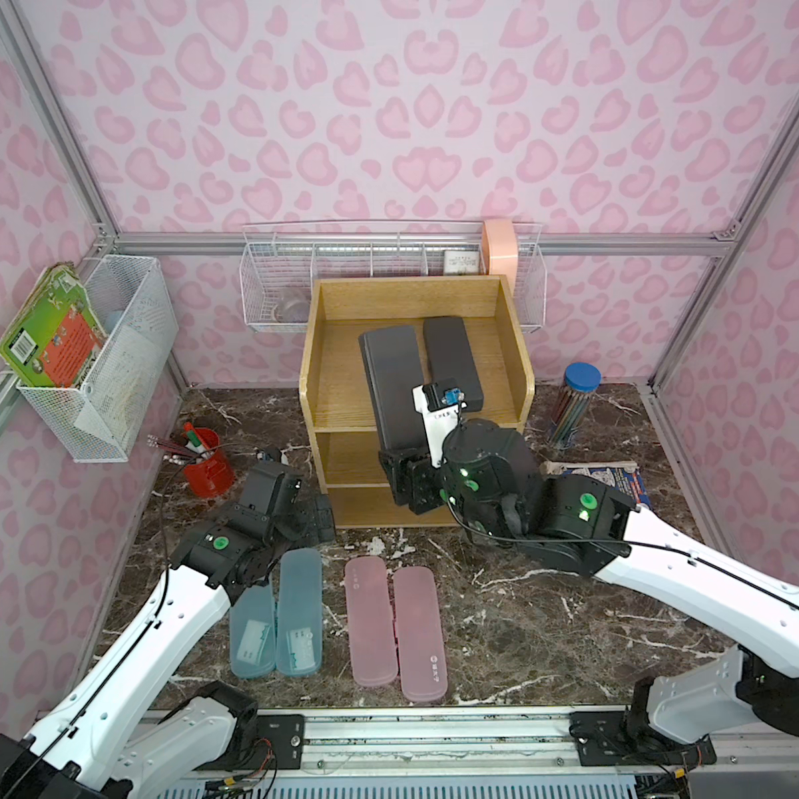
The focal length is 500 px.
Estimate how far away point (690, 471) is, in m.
1.120
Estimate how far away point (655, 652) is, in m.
0.832
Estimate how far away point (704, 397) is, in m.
1.113
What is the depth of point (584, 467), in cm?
104.0
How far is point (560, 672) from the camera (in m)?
0.816
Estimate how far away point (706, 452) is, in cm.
110.6
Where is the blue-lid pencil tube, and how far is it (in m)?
(582, 379), 0.964 m
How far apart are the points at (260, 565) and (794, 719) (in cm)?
51.7
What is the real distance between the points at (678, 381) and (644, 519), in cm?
91.4
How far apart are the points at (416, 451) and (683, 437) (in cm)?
91.6
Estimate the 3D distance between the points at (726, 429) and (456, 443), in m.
0.869
